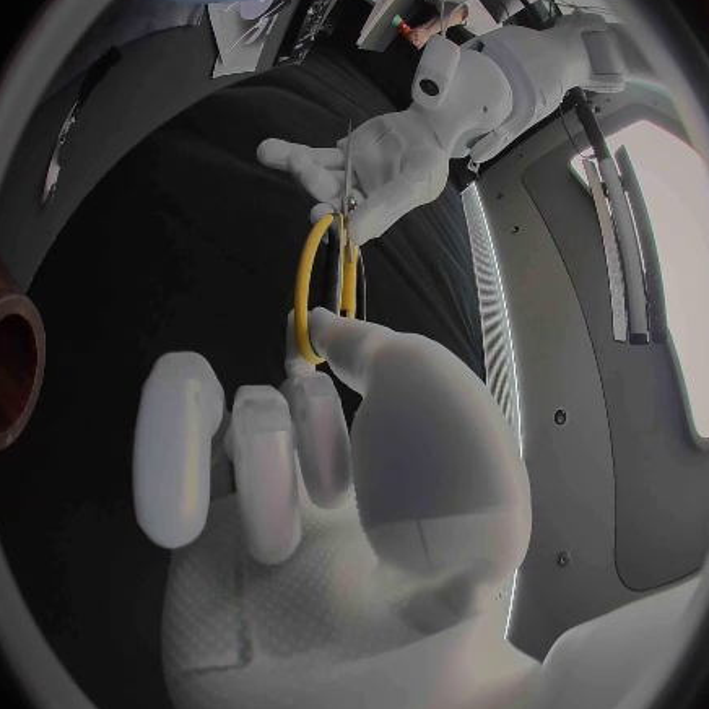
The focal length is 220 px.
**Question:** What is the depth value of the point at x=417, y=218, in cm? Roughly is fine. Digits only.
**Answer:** 130

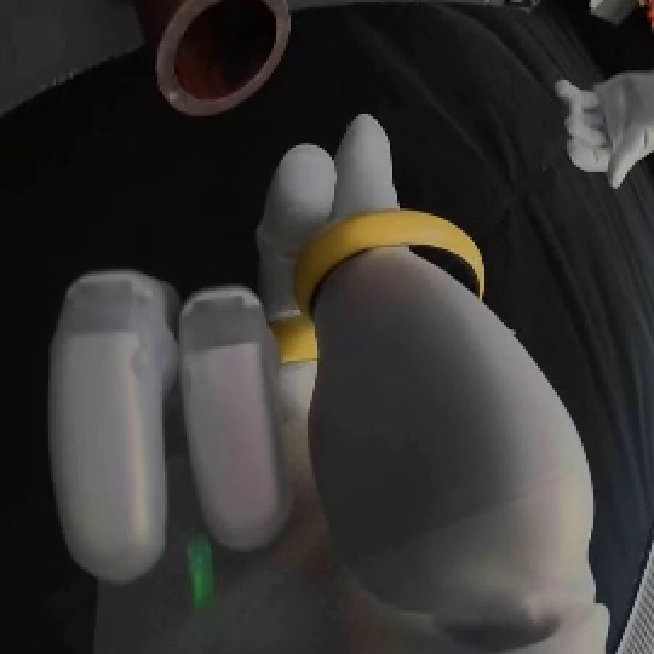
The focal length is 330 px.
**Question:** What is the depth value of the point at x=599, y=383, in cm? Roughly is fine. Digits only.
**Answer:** 87

